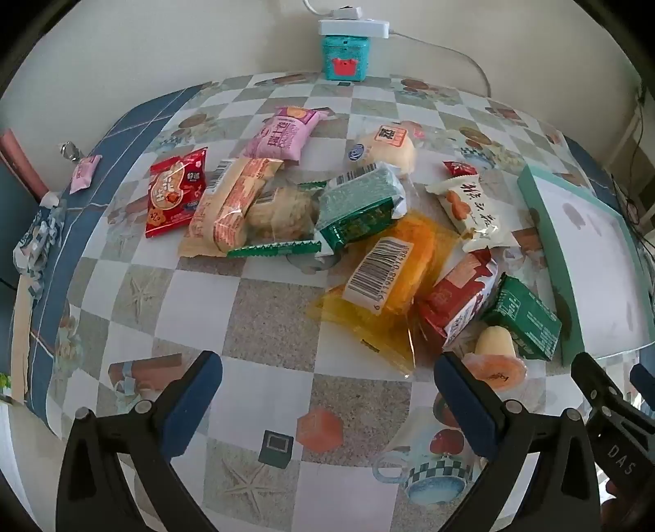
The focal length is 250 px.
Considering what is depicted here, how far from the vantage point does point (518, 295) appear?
14.9cm

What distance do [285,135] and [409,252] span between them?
167mm

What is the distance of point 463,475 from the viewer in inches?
4.67

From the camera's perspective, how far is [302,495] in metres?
0.120

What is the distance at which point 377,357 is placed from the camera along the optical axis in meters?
0.161

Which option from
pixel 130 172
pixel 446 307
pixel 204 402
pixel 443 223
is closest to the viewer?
pixel 204 402

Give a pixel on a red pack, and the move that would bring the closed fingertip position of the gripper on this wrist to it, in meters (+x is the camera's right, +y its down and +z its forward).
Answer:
(174,192), offset (-0.140, -0.117, 0.061)

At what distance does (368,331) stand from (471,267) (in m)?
0.079

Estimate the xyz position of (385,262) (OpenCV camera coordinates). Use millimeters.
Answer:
(35, -11, 146)

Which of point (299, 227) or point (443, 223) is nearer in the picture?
point (299, 227)

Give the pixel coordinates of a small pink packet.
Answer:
[84, 174]

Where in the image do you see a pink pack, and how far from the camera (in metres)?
[283,133], 0.213 metres

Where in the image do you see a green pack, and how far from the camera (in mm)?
(524, 319), 141 mm

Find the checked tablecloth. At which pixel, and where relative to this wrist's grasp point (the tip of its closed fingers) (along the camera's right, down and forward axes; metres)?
(262, 311), offset (-0.045, -0.013, 0.046)

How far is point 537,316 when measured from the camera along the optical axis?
0.462ft

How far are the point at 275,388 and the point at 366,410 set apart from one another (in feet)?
0.201

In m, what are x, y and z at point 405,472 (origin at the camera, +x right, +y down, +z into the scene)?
(0.053, 0.127, 0.126)

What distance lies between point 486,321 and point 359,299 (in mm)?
100

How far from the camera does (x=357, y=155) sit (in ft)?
0.633

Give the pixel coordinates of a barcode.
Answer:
[389, 270]

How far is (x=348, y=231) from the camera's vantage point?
16.5 centimetres

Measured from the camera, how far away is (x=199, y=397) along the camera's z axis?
0.261 feet

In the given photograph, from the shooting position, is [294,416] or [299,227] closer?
[294,416]
